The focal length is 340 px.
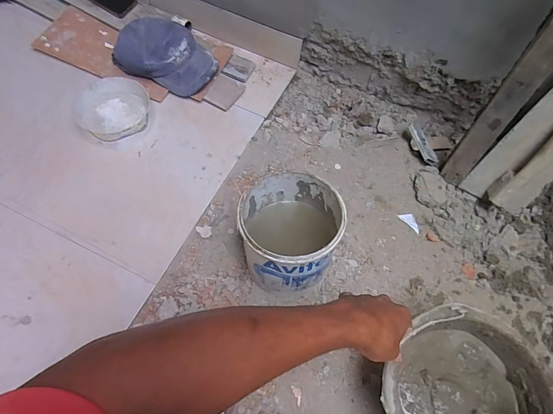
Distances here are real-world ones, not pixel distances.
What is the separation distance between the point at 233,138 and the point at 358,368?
57.4 cm

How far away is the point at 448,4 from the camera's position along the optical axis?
0.690 m

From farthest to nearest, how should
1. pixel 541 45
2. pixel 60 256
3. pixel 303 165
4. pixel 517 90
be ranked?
pixel 303 165 > pixel 60 256 > pixel 517 90 > pixel 541 45

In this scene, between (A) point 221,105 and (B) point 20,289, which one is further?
(A) point 221,105

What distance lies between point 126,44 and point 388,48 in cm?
62.8

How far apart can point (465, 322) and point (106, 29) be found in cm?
106.1

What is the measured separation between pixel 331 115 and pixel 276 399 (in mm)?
683

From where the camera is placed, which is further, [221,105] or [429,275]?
[221,105]

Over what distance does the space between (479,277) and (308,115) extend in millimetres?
558

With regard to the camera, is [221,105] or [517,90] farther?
[221,105]

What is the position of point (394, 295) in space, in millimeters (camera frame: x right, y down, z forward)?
(239, 181, 691)

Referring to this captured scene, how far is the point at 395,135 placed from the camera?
35.04 inches

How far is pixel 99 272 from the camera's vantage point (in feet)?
2.248

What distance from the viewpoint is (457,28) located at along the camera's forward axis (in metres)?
0.710

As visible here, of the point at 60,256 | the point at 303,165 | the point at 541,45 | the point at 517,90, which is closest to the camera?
the point at 541,45

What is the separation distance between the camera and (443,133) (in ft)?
2.935

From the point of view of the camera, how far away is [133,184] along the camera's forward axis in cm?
77.4

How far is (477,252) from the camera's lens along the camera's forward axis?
0.763m

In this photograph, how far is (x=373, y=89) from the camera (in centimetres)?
91.1

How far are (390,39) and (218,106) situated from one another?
436mm

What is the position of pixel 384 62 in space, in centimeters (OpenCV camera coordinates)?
(26.6, -35.6, 83.6)

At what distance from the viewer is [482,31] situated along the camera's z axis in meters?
0.692

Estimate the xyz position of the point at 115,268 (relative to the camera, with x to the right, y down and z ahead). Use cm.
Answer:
(-32.8, 12.6, 69.2)
